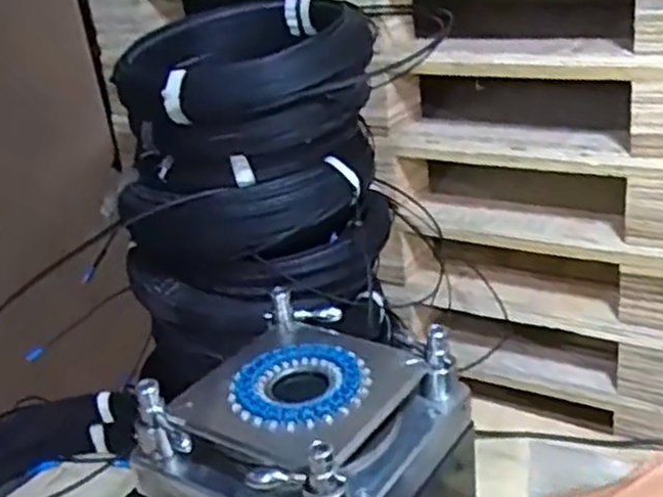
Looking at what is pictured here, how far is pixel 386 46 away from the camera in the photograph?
1.07 metres

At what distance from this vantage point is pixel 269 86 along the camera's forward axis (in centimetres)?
90.9

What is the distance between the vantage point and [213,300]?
954 mm

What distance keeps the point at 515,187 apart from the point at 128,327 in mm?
870

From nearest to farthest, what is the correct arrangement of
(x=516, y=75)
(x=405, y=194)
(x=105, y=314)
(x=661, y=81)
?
(x=661, y=81)
(x=516, y=75)
(x=405, y=194)
(x=105, y=314)

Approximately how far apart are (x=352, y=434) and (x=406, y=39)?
68.3 cm

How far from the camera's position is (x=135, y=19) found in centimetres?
131.6

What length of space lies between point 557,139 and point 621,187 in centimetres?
10.6

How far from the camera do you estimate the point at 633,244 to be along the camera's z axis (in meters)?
0.96

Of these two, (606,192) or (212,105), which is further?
(606,192)

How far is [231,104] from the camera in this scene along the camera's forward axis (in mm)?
889

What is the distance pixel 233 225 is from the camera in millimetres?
918

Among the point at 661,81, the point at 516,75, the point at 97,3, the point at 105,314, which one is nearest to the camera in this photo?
the point at 661,81

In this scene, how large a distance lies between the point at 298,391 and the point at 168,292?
1.040 feet

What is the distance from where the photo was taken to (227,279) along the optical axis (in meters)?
0.94

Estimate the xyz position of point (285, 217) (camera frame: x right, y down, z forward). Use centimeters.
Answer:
(-5.3, -3.7, 92.4)

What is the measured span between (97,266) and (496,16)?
2.565 feet

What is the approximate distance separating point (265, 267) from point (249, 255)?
0.02m

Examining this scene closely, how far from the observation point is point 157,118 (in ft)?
2.99

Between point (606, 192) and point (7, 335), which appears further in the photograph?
point (7, 335)

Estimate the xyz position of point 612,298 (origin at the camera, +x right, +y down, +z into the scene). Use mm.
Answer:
(379, 67, 1029)

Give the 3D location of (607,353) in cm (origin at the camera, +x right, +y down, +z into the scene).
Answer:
(38.9, 14.8, 107.5)
